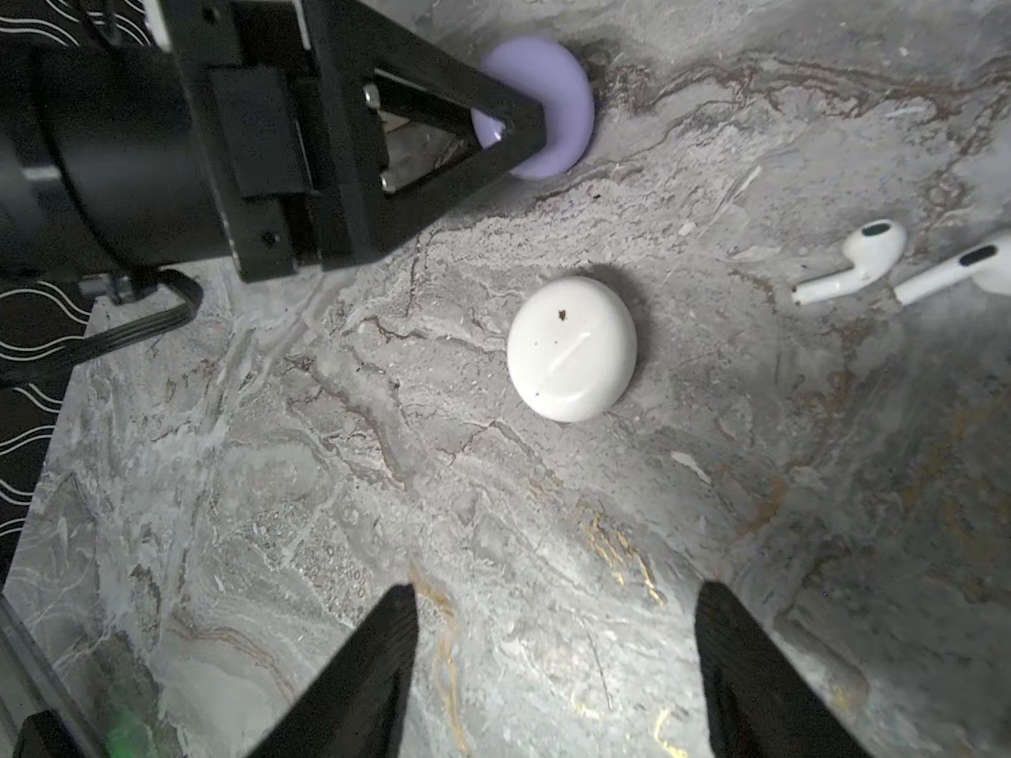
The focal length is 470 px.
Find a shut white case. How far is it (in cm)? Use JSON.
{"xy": [571, 348], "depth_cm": 16.4}
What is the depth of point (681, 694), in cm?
14.5
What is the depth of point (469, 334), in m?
0.211
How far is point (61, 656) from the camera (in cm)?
32.2
